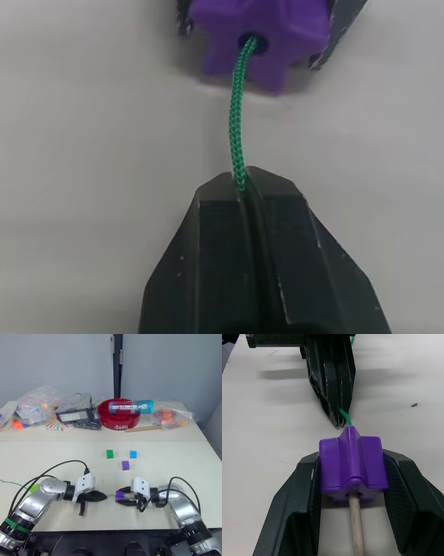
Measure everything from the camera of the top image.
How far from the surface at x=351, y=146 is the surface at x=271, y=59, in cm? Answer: roughly 2.9 cm
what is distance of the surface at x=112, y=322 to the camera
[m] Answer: roughly 0.085 m
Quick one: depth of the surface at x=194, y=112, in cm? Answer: roughly 11.3 cm
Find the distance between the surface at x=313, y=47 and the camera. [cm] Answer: roughly 10.0 cm
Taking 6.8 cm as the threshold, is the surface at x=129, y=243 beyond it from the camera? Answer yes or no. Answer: yes
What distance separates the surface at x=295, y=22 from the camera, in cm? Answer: roughly 9.7 cm
